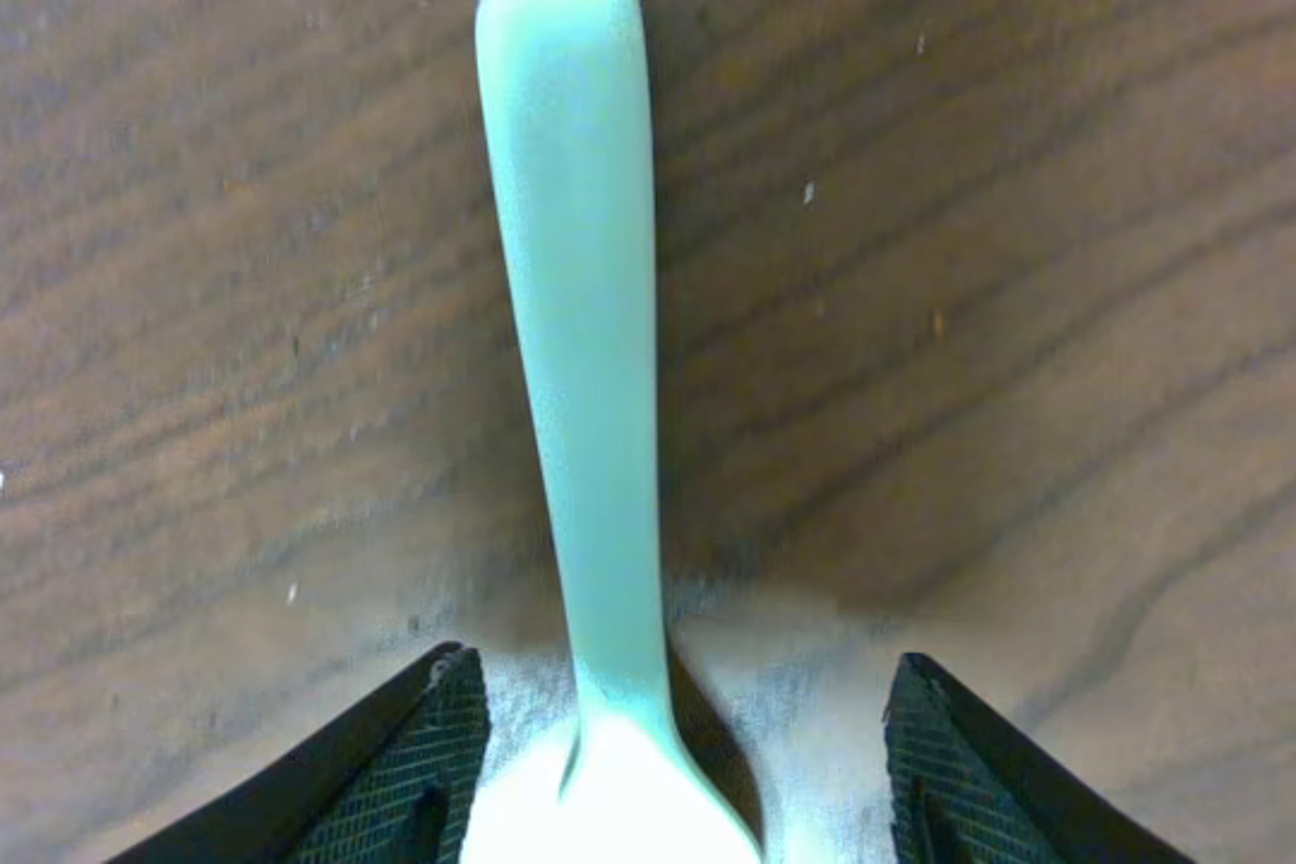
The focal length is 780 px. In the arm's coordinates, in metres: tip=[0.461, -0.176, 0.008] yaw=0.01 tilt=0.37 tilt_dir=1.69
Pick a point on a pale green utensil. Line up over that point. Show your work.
Pale green utensil: at (558, 46)
Going straight down, the gripper lands at: (681, 661)
Error right in the image ~ -0.017 m
Error up in the image ~ 0.085 m
Image right, in the arm's axes = (cos(yaw), sin(yaw)) = (cos(0.01), sin(0.01)) = (1.000, 0.010)
Image up, in the arm's axes = (-sin(yaw), cos(yaw)) = (-0.010, 1.000)
Move = error right * image right + error up * image up = -0.017 * (1.000, 0.010) + 0.085 * (-0.010, 1.000) = (-0.018, 0.085) m
Goal = tip + move = (0.461, -0.176) + (-0.018, 0.085) = (0.443, -0.091) m
Length of the move = sqrt((-0.018)**2 + 0.085**2) = 0.087 m
Lined up before moving (within 0.02 m)? 0.087 >= 0.02, so no
